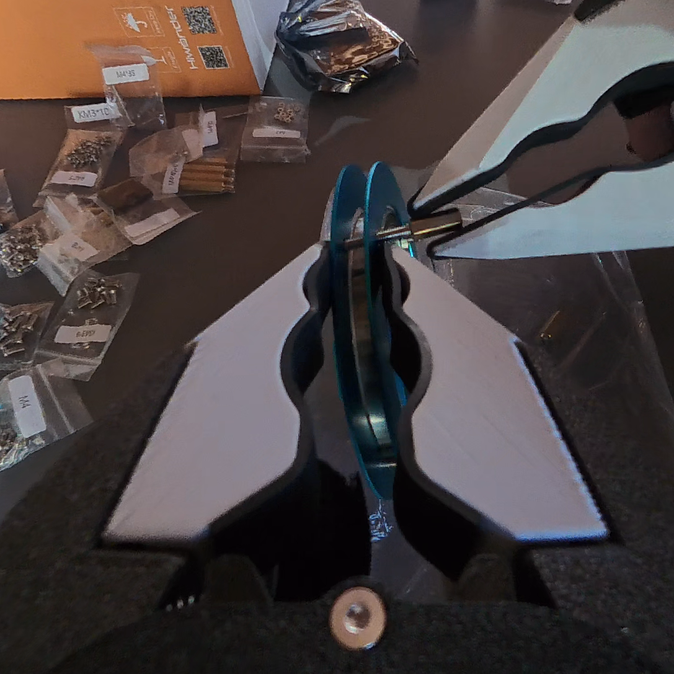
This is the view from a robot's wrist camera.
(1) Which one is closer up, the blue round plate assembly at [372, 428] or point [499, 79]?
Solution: The blue round plate assembly at [372, 428].
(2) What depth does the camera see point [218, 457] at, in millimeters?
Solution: 76 millimeters.
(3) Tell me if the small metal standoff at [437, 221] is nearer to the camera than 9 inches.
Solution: Yes.
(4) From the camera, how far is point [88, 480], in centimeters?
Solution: 7.4 centimeters.
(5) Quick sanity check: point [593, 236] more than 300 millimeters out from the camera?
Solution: No.
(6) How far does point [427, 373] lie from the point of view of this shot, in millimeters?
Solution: 89 millimeters.
